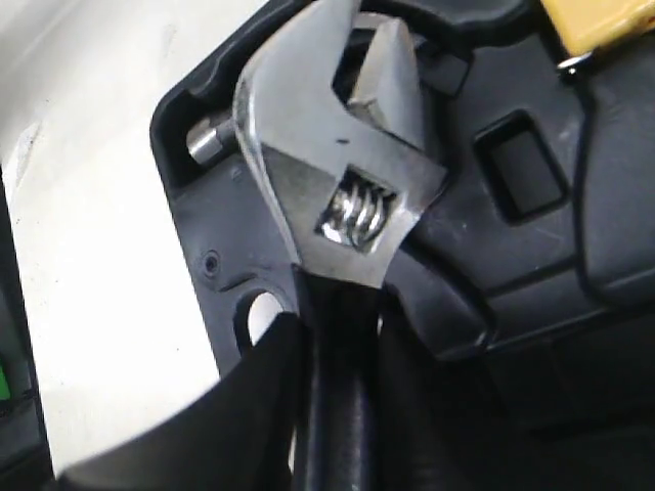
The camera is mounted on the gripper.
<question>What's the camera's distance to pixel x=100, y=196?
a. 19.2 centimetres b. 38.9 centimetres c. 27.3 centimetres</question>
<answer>c</answer>
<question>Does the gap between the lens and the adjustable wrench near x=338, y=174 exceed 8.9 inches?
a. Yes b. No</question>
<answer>b</answer>
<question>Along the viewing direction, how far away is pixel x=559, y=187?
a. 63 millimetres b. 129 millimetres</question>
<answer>b</answer>
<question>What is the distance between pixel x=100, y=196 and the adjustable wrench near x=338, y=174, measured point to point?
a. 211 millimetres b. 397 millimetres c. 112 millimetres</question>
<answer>a</answer>
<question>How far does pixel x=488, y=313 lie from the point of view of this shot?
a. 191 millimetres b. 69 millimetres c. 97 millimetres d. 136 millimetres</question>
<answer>d</answer>
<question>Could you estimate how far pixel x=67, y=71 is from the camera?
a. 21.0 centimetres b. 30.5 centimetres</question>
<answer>b</answer>
